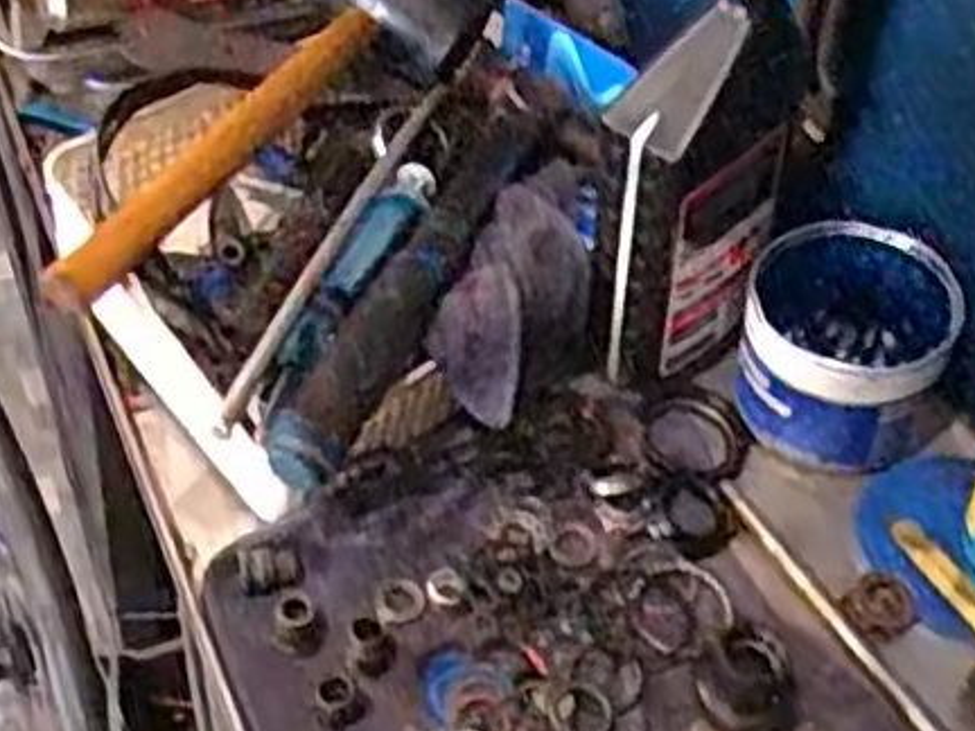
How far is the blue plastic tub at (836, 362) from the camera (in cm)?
72.3
